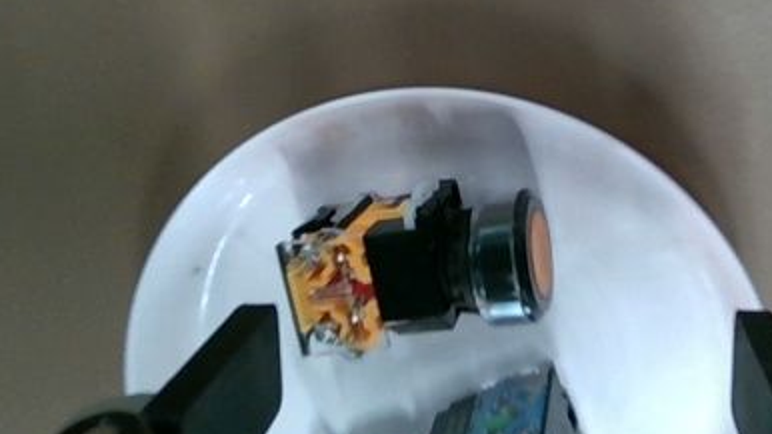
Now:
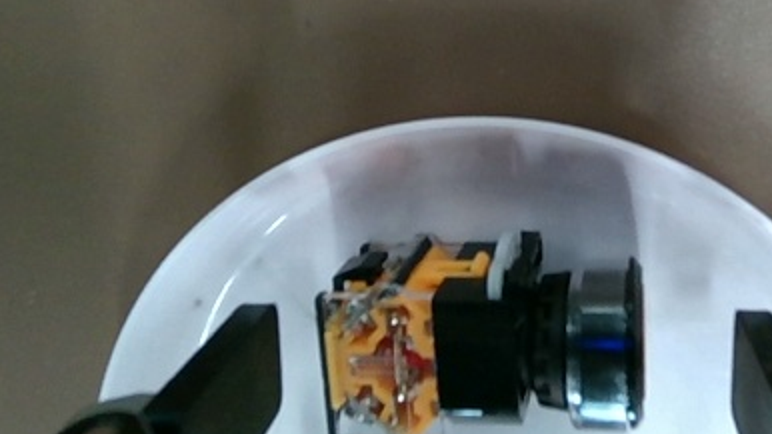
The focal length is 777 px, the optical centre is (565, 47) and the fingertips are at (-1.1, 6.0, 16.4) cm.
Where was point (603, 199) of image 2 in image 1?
[507, 148]
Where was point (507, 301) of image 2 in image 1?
[420, 230]
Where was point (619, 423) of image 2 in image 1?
[519, 317]
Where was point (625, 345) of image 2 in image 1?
[514, 254]
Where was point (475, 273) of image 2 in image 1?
[399, 214]
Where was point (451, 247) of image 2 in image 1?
[387, 200]
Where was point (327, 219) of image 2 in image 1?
[288, 188]
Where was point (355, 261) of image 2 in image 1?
[311, 218]
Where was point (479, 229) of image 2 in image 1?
[408, 182]
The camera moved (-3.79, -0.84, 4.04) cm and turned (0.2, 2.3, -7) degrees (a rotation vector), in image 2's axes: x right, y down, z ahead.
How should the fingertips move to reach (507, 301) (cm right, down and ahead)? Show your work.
Match in image 1: (420, 230)
Lens distortion: small
Corrected for the turn = (420, 230) rotated by (-0.2, -2.3, 7) degrees = (366, 213)
Parallax in x = 366 - 507 = -141 px
Pixels from centre = 366 - 565 = -199 px
Depth = (focal length × move right - pixels from centre × move ahead) / parallax = (777 × (-3.79) - (-199) × 4.04) / (-141) = (-2944.83 - (-803.96)) / (-141) = -2140.87 / (-141) = 15.2 cm
Right of the camera = (x - centre x) × depth / focal length = (507 - 565) × 15.2 / 777 = -1.1 cm
Down from the camera = (y - centre y) × depth / focal length = (301 - 47) × 15.2 / 777 = 5.0 cm
From the fingertips = (right, down, depth) - fingertips = (-1.1, 5.0, 15.2) - (-1.1, 6.0, 16.4) = (0.0, -1.0, -1.2) cm
Is that point where the fingertips would close? maybe
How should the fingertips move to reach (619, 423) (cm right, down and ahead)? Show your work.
Match in image 1: (519, 317)
Lens distortion: small
Corrected for the turn = (519, 317) rotated by (-0.2, -2.3, 7) degrees = (455, 312)
Parallax in x = 455 - 619 = -164 px
Pixels from centre = 455 - 565 = -110 px
Depth = (focal length × move right - pixels from centre × move ahead) / parallax = (777 × (-3.79) - (-110) × 4.04) / (-164) = (-2944.83 - (-444.4)) / (-164) = -2500.43 / (-164) = 15.2 cm
Right of the camera = (x - centre x) × depth / focal length = (619 - 565) × 15.2 / 777 = 1.1 cm
Down from the camera = (y - centre y) × depth / focal length = (423 - 47) × 15.2 / 777 = 7.4 cm
From the fingertips = (right, down, depth) - fingertips = (1.1, 7.4, 15.2) - (-1.1, 6.0, 16.4) = (2.2, 1.4, -1.2) cm
Is that point where the fingertips would close? maybe
